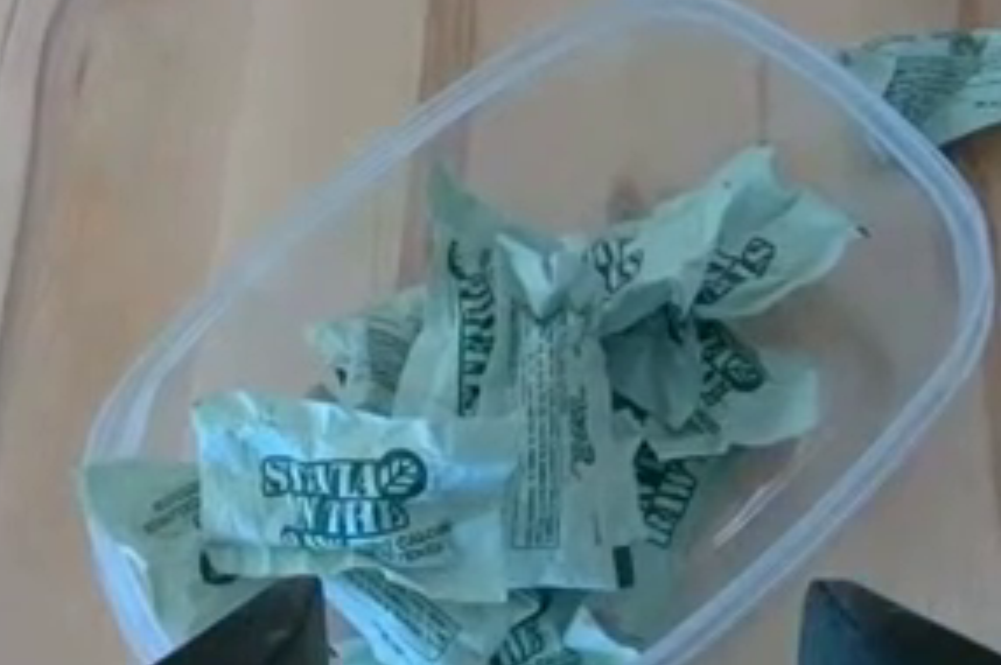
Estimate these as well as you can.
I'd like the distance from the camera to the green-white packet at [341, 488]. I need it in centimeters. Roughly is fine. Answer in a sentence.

Looking through the camera, the green-white packet at [341, 488] is about 18 centimeters away.

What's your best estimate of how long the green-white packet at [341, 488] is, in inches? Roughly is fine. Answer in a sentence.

The estimated length of the green-white packet at [341, 488] is 2 inches.

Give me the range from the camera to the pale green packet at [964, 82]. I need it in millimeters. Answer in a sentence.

The z-distance from the camera to the pale green packet at [964, 82] is 216 millimeters.

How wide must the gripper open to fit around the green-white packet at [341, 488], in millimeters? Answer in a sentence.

A grasp on the green-white packet at [341, 488] requires a jaw opening of about 26 millimeters.

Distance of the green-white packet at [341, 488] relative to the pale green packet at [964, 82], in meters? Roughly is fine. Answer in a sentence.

The pale green packet at [964, 82] and the green-white packet at [341, 488] are 0.14 meters apart.

